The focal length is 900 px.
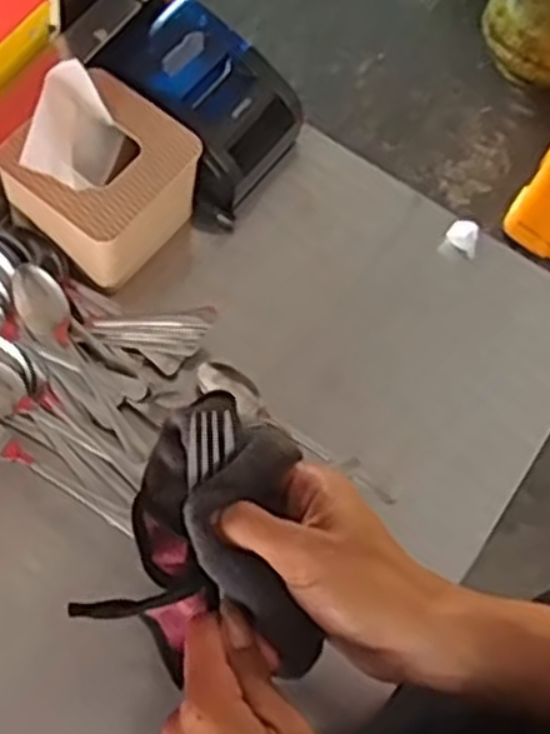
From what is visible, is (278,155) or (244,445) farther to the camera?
(278,155)

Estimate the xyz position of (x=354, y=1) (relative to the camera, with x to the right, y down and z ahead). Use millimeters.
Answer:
(176, -821, 2020)

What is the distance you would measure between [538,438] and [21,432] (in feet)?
1.479

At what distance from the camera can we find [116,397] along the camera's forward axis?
706mm

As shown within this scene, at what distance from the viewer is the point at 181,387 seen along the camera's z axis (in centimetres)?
74.4

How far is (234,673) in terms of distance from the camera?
1.358ft

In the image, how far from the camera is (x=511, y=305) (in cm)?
82.5

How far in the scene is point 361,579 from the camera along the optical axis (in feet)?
1.383

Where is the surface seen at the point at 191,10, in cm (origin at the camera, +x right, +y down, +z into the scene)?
(-7.2, -30.9, 76.5)

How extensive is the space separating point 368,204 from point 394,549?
45.3cm

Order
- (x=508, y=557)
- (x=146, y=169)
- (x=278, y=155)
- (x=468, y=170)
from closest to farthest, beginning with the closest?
(x=146, y=169) → (x=278, y=155) → (x=508, y=557) → (x=468, y=170)

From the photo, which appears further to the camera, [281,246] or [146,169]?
[281,246]

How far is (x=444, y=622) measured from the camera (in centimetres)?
42.4

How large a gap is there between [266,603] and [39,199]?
1.272ft

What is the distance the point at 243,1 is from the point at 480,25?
1.700ft

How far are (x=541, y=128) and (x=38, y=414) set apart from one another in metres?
1.566

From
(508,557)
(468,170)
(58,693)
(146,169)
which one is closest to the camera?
(58,693)

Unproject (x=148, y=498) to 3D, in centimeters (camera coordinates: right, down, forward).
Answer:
(-6.5, 6.6, 46.0)

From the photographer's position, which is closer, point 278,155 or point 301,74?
point 278,155

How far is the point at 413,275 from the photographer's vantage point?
2.703 ft

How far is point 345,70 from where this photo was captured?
1.978 m

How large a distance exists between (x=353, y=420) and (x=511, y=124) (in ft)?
4.337

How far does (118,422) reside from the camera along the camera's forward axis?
70.3 cm
